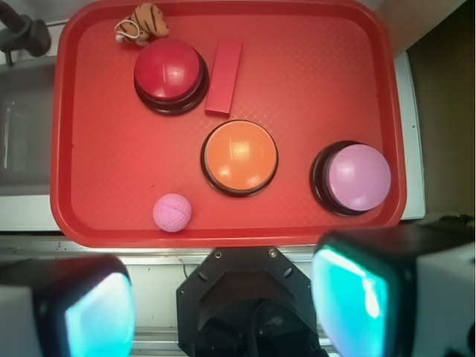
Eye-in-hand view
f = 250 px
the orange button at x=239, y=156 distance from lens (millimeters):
252
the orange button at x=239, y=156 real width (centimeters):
8.0
